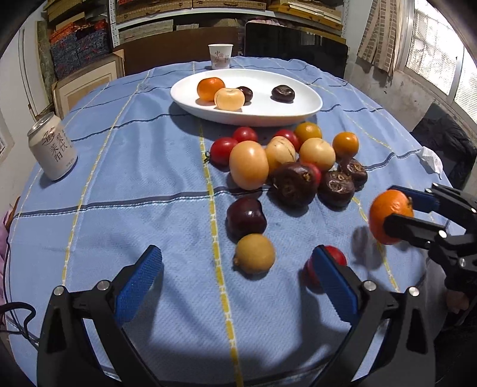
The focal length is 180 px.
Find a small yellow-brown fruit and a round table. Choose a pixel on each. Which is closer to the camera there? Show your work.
Small yellow-brown fruit: pixel (253, 253), depth: about 11.6 cm
Round table: pixel (119, 185), depth: about 17.4 cm
Depths: 11.6 < 17.4
Answer: small yellow-brown fruit
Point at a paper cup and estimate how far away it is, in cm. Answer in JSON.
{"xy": [219, 56], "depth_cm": 41.4}
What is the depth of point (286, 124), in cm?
21.7
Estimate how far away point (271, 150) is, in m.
0.163
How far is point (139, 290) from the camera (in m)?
0.077
